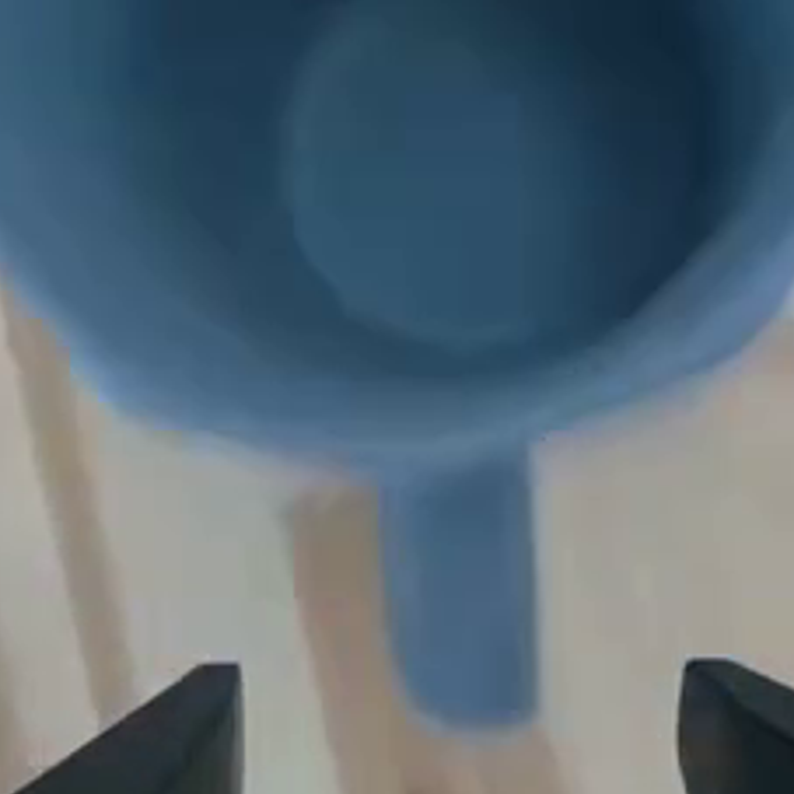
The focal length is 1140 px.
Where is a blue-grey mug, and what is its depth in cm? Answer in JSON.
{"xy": [400, 138], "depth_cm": 18.5}
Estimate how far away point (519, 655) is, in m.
0.192
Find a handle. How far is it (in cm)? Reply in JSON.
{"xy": [456, 512], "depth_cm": 19.2}
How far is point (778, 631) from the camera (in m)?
0.183
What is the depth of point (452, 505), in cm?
19.2
